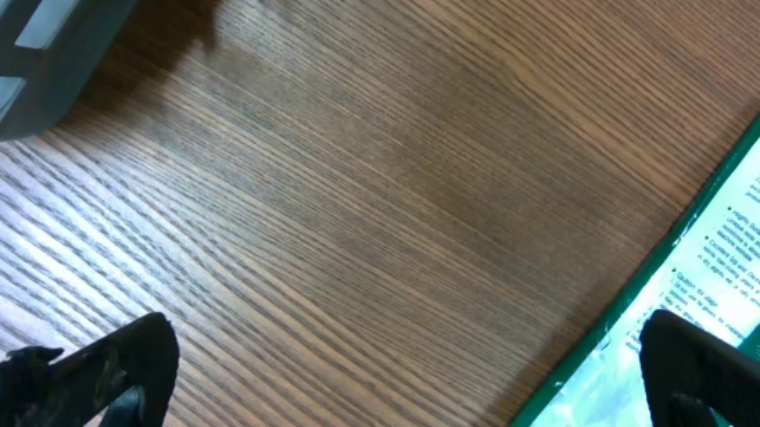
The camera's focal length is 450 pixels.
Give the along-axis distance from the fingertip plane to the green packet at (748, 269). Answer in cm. 7.7
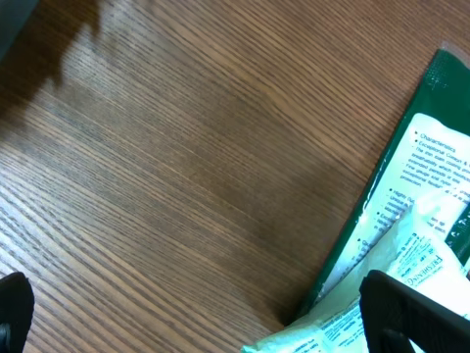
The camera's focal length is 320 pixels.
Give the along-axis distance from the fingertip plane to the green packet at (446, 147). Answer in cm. 9.5
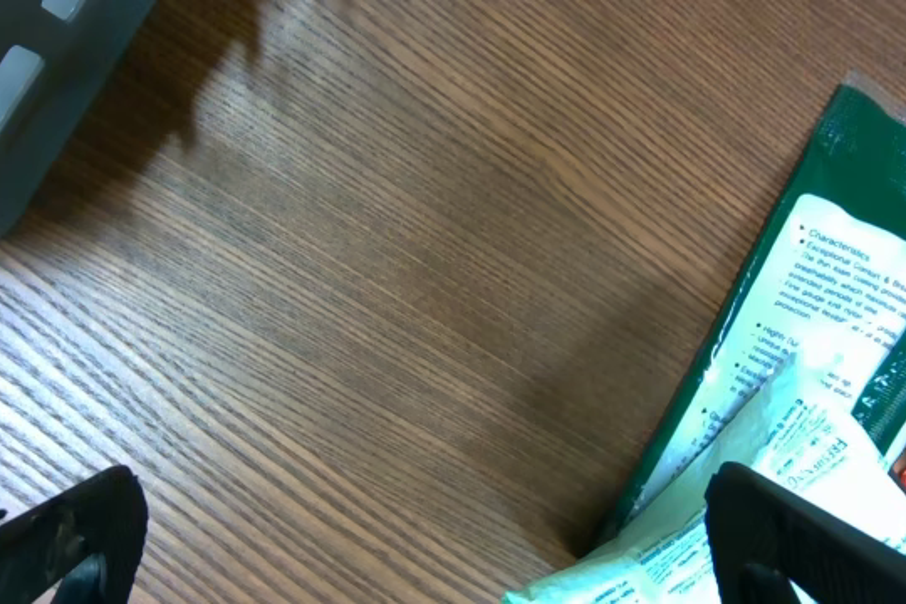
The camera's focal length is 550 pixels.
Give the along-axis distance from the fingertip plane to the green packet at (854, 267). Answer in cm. 9.3
